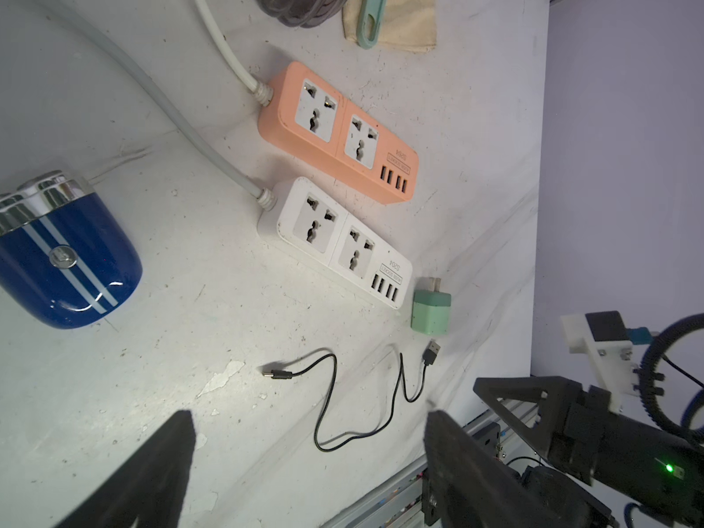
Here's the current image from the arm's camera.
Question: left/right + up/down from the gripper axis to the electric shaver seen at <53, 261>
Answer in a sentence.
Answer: Move 12.6 cm to the left and 2.3 cm up.

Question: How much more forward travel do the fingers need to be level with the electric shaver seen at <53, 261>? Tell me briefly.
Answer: Looks like 6.5 cm.

